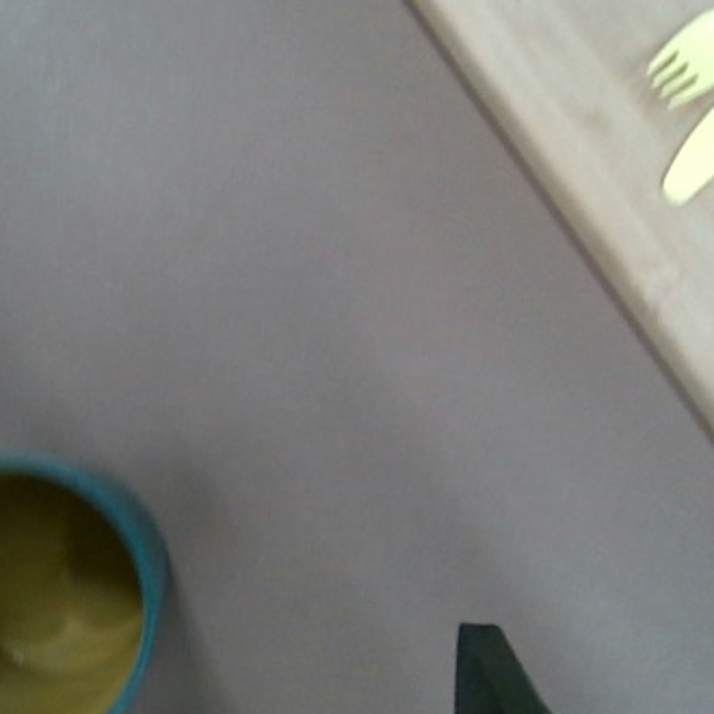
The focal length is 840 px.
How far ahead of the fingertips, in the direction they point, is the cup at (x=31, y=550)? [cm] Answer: 14.5
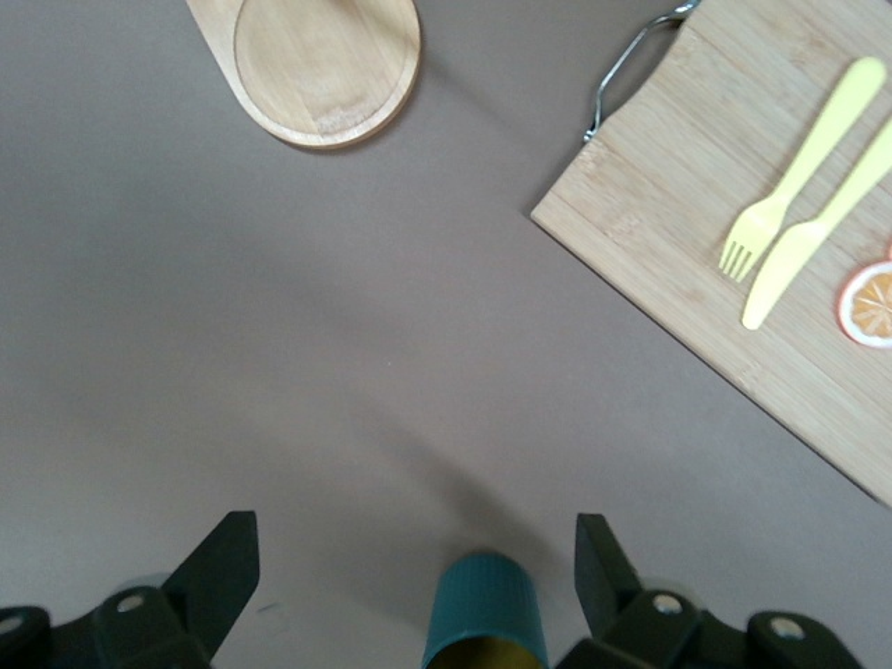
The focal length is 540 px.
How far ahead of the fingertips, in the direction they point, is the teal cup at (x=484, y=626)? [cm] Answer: 14.4
